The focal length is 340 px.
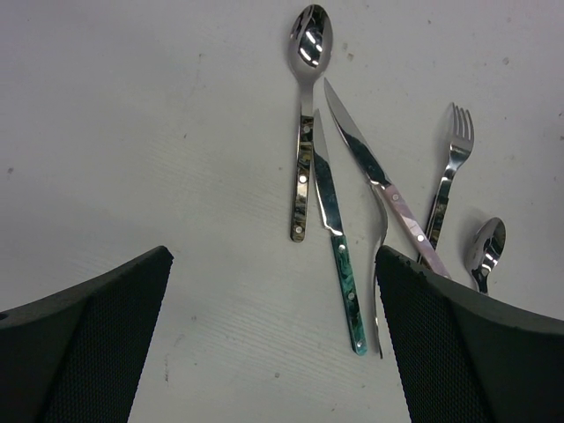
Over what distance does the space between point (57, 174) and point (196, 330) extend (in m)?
0.17

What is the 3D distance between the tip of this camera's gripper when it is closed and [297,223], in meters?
0.17

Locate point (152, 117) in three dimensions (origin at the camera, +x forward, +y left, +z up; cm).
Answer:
(29.6, 11.8, 8.4)

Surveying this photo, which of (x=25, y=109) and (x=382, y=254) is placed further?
(x=25, y=109)

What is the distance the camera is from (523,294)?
0.37 meters

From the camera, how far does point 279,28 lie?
321 millimetres

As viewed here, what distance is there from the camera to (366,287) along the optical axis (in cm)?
33.1

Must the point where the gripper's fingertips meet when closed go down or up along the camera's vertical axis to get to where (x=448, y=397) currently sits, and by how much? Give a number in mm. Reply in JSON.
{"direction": "down", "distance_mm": 20}

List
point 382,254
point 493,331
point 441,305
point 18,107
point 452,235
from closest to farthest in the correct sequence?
point 493,331
point 441,305
point 382,254
point 18,107
point 452,235

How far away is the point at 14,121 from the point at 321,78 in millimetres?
265

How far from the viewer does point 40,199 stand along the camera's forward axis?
0.28 metres

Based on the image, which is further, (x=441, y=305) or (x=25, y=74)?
(x=25, y=74)

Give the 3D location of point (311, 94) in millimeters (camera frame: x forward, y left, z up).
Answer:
(321, -22, 112)

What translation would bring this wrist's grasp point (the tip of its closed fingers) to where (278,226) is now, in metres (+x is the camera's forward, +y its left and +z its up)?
(0.167, 0.001, 0.013)

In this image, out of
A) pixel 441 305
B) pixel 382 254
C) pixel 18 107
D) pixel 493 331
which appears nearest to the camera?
pixel 493 331

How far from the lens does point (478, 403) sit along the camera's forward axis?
7.2 centimetres

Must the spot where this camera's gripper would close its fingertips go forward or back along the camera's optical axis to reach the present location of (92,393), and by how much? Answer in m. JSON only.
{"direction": "back", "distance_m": 0.055}

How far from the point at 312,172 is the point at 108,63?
200 millimetres

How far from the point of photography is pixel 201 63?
1.003 feet

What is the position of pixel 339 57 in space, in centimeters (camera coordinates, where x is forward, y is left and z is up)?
(33.2, -5.1, 15.2)

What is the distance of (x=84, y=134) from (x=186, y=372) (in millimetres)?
220

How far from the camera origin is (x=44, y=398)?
76 mm

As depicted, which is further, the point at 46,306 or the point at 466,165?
the point at 466,165

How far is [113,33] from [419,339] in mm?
331

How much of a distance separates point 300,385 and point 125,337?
0.24m

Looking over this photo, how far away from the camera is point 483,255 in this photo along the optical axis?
0.34 metres

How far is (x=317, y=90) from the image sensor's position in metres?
0.33
